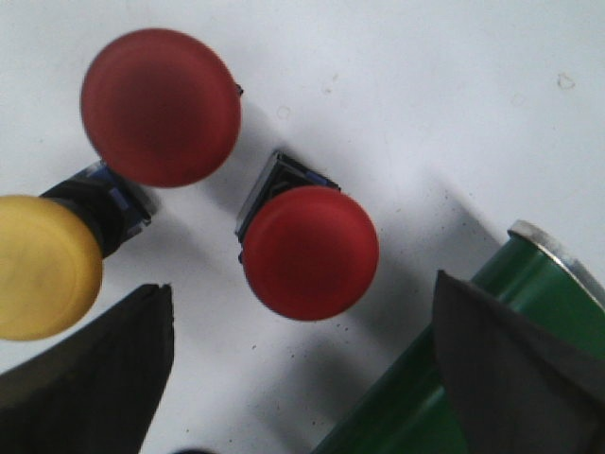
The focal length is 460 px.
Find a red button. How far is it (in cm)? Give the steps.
Pixel: (163, 113)
Opposite edges: (81, 108), (239, 108)
Apparent size = 239 - 81 = 158 px
True size: about 3.8 cm
Depth = focal length * true size / apparent size = 460 * 3.8 / 158 = 11.1 cm
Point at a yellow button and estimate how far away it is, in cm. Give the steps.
Pixel: (51, 260)
Opposite edges: (51, 200), (51, 335)
Apparent size = 335 - 200 = 135 px
True size: about 3.5 cm
Depth = focal length * true size / apparent size = 460 * 3.5 / 135 = 11.9 cm
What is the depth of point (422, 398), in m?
0.150
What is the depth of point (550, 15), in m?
0.203
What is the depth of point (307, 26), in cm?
18.8
